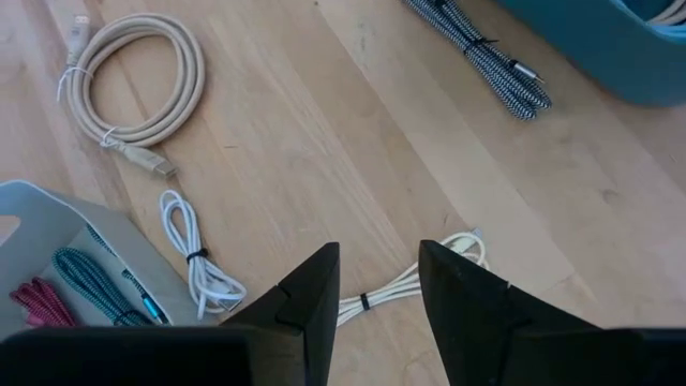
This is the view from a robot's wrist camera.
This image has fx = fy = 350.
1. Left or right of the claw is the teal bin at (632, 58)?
Right.
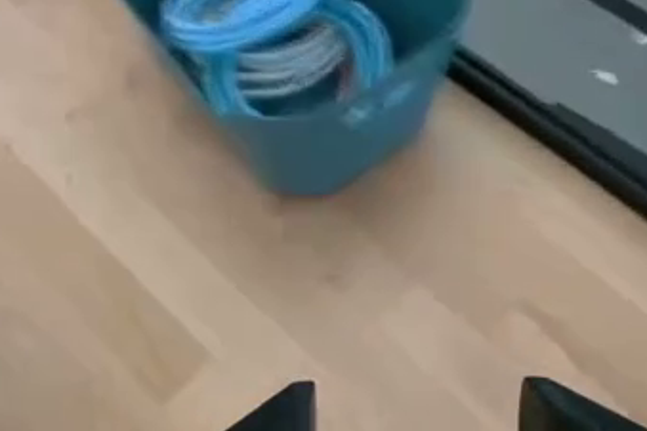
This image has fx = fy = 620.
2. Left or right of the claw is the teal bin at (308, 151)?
Left.
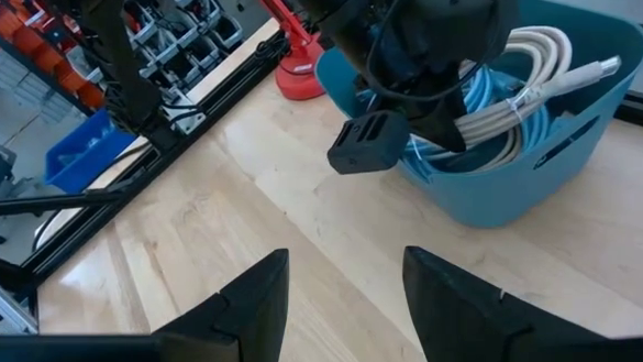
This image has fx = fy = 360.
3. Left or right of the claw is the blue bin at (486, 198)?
Right.
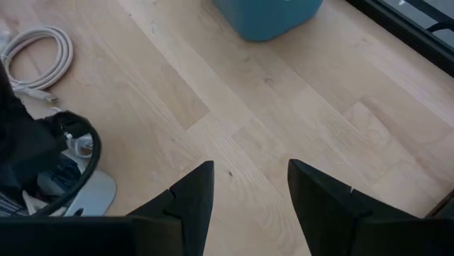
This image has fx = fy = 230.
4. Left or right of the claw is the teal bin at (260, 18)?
Right.
